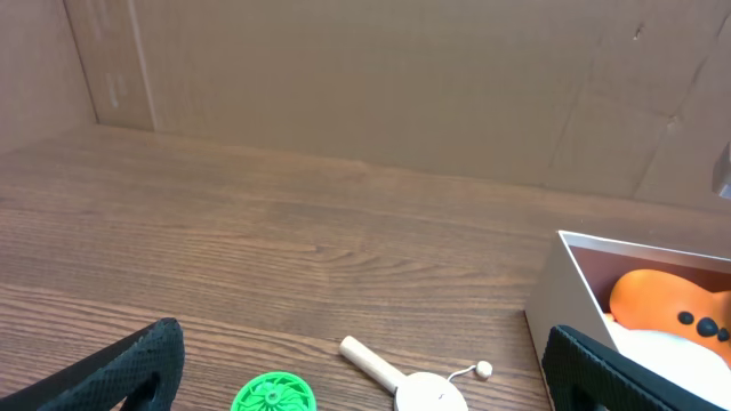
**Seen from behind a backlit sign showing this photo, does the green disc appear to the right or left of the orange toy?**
right

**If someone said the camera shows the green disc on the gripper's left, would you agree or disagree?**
agree

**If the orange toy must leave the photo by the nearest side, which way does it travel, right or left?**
right

